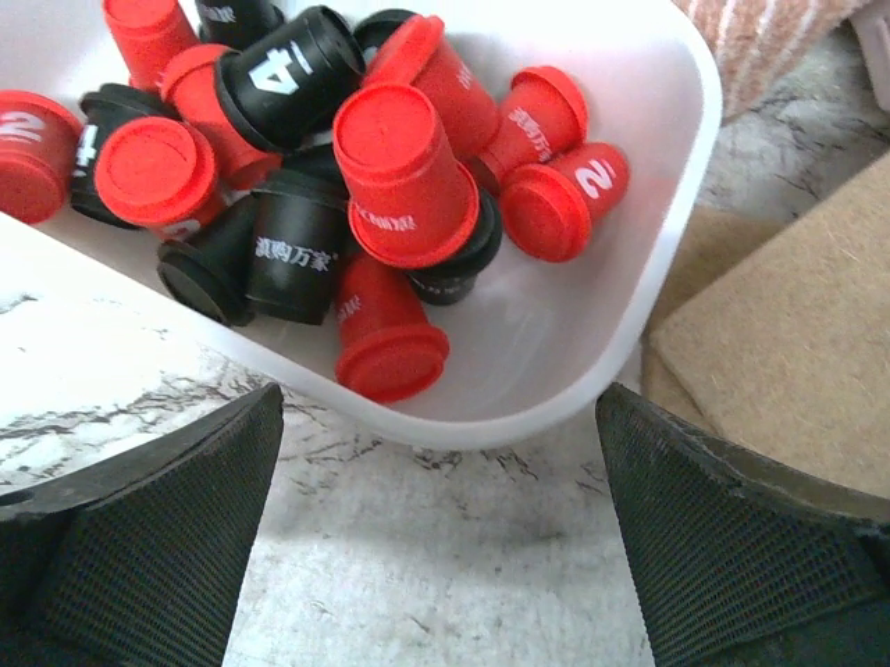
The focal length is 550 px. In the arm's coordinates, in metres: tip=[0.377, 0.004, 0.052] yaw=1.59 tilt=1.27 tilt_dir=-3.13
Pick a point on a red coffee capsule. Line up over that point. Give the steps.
Red coffee capsule: pixel (394, 355)
Spot straight below the gripper: (428, 435)
Error right in the picture ≈ -0.010 m
Error up in the picture ≈ 0.016 m
Picture right, in the arm's axes = (cos(yaw), sin(yaw)) = (cos(1.59), sin(1.59)) = (-0.019, 1.000)
Picture up, in the arm's axes = (-sin(yaw), cos(yaw)) = (-1.000, -0.019)
Move = error right × picture right + error up × picture up = -0.010 × (-0.019, 1.000) + 0.016 × (-1.000, -0.019) = (-0.016, -0.010) m
Goal = tip + move = (0.377, 0.004) + (-0.016, -0.010) = (0.361, -0.006) m
Length of the move = √((-0.016)² + (-0.010)²) = 0.019 m
Lined up before the move (within 0.02 m)? 0.019 < 0.02, so yes
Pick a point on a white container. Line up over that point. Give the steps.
White container: pixel (543, 334)
Spot straight below the gripper: (428, 435)
Error right in the picture ≈ 0.041 m
Error up in the picture ≈ 0.035 m
Picture right, in the arm's axes = (cos(yaw), sin(yaw)) = (cos(1.59), sin(1.59)) = (-0.019, 1.000)
Picture up, in the arm's axes = (-sin(yaw), cos(yaw)) = (-1.000, -0.019)
Move = error right × picture right + error up × picture up = 0.041 × (-0.019, 1.000) + 0.035 × (-1.000, -0.019) = (-0.036, 0.040) m
Goal = tip + move = (0.377, 0.004) + (-0.036, 0.040) = (0.341, 0.044) m
Length of the move = √((-0.036)² + 0.040²) = 0.054 m
Lined up before the move (within 0.02 m)? 0.054 ≥ 0.02, so no
